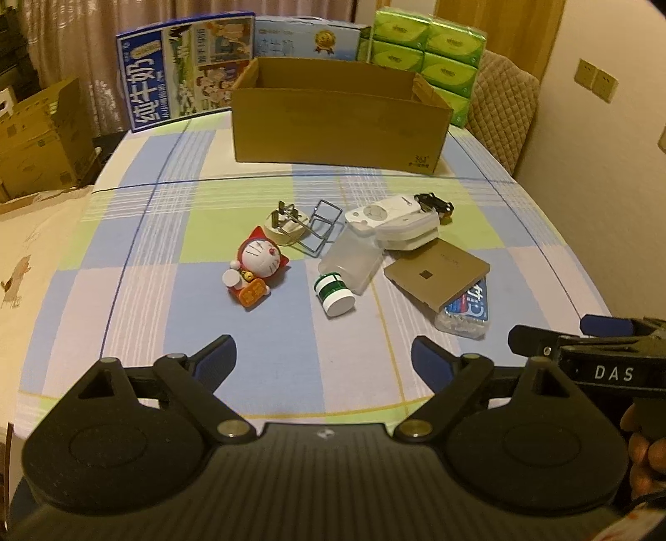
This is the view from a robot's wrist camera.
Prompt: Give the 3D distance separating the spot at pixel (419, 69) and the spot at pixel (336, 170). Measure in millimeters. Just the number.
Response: 386

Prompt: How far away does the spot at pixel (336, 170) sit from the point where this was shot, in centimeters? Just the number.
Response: 47.3

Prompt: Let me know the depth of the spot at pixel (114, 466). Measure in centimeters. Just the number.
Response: 3.9

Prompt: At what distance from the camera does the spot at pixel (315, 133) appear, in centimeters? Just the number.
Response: 43.0

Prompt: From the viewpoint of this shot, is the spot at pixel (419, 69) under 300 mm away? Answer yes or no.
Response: No

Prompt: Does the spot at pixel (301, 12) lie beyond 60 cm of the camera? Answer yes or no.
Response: Yes

